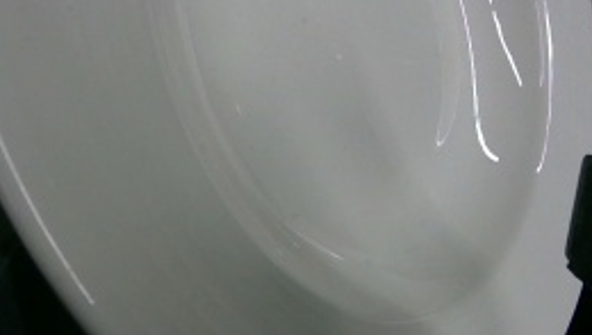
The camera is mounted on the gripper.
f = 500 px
The picture puts the spot at <224, 286> at a depth of 8 cm.
The plate @ <272, 96> is at a depth of 12 cm.
From where the picture was taken, the spot at <486, 279> is about 14 cm away.
Of the spot at <201, 265> and the spot at <429, 21>, the shallower in depth is the spot at <201, 265>.
